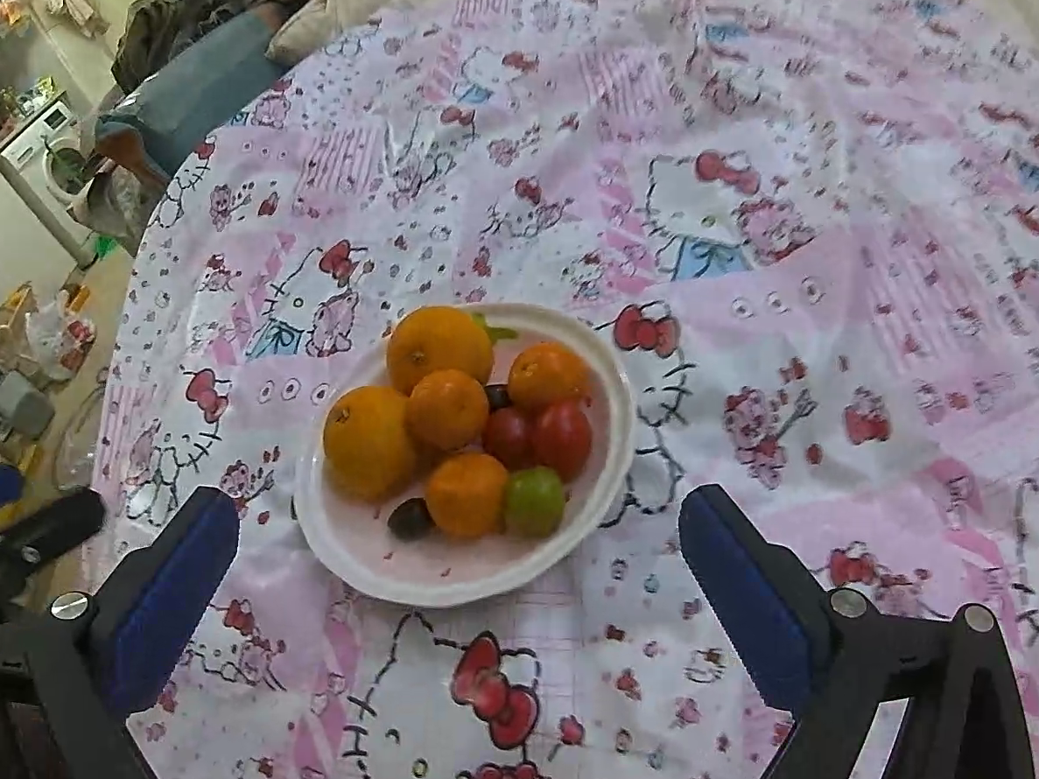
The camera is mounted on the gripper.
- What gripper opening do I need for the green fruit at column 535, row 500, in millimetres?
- 28 millimetres
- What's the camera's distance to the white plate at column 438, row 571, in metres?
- 0.25 metres
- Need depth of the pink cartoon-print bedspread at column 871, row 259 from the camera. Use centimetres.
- 25 centimetres
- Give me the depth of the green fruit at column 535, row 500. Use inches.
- 10 inches
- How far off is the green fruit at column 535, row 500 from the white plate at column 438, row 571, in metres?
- 0.06 metres
